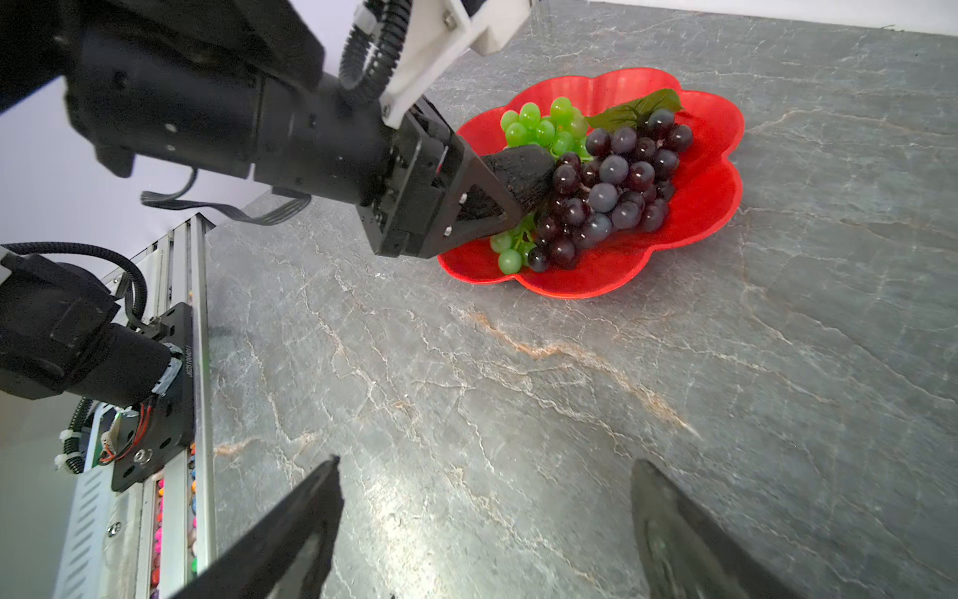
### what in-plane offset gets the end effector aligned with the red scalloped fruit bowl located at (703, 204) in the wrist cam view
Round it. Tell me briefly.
Approximately 15 centimeters to the right and 3 centimeters up.

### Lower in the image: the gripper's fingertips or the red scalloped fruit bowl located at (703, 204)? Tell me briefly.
The gripper's fingertips are lower in the image.

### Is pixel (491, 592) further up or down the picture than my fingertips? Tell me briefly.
Pixel (491, 592) is further down in the picture.

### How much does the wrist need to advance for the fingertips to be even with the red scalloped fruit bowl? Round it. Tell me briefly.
Around 17 centimeters forward.

